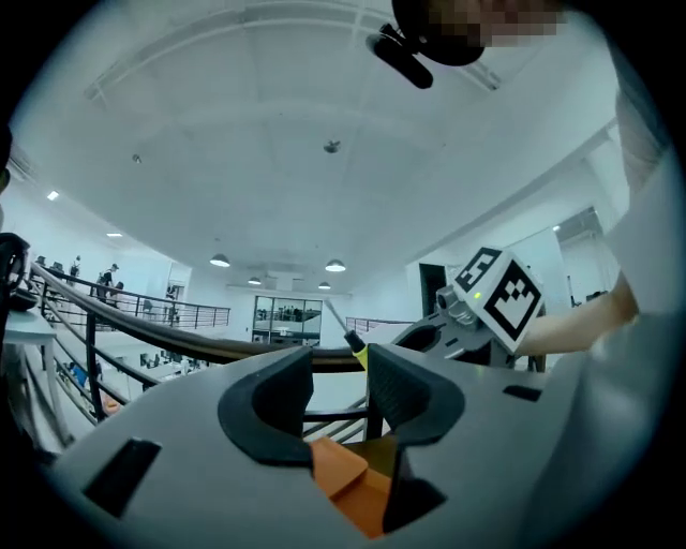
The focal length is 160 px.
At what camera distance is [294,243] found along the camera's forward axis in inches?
176.56

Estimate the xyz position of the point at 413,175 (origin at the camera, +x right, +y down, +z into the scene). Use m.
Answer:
(1.244, -1.695, 2.453)

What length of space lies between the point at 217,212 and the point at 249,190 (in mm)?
1153

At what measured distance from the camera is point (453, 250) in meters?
3.62

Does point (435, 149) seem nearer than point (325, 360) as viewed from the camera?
No

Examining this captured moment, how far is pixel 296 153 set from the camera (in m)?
2.12

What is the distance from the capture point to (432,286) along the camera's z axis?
12.085 ft

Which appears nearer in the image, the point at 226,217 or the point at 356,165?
the point at 356,165

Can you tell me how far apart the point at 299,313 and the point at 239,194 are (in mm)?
4973

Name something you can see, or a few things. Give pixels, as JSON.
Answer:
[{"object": "box", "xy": [349, 477]}]

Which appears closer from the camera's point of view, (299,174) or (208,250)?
(299,174)

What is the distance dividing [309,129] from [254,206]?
2001mm

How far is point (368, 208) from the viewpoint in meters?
3.32

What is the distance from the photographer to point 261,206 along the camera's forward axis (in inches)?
121.45

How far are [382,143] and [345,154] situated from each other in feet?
1.90

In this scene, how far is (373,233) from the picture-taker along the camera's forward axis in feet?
13.64

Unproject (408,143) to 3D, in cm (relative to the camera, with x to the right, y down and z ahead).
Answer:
(97.6, -188.9, 189.6)

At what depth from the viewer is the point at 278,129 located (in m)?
1.71
